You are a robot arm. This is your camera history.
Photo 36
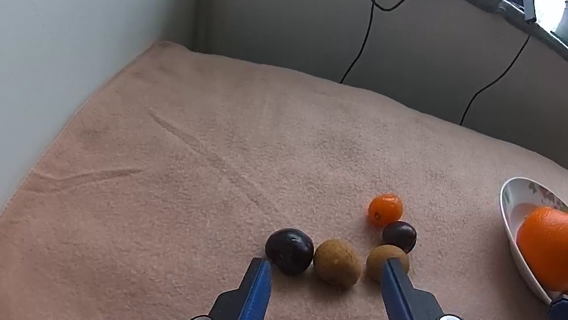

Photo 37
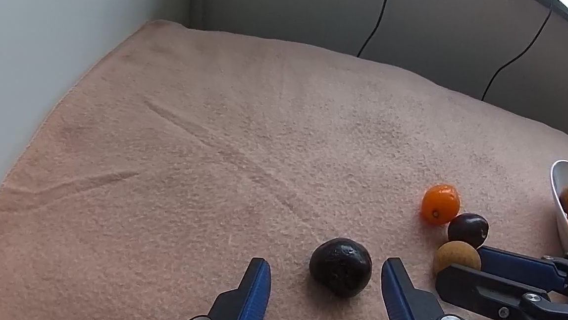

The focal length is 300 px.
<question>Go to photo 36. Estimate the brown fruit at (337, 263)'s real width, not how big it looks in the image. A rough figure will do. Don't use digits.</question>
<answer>one inch</answer>
